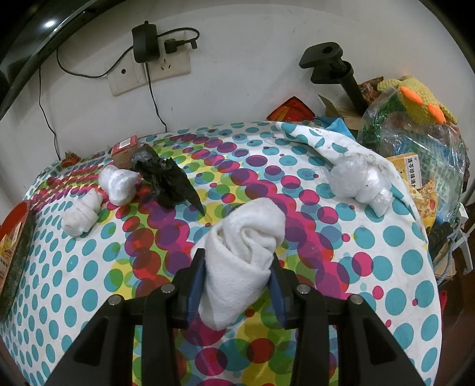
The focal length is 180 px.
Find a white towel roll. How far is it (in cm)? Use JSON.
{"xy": [242, 255], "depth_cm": 9.1}
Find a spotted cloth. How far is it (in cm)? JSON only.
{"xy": [89, 297], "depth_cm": 12.0}
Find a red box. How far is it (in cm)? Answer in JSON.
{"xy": [126, 149], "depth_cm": 22.6}
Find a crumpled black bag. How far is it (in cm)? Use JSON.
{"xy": [166, 180], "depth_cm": 18.1}
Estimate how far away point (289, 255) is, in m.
0.139
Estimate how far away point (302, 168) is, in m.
0.215
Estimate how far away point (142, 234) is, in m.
0.170
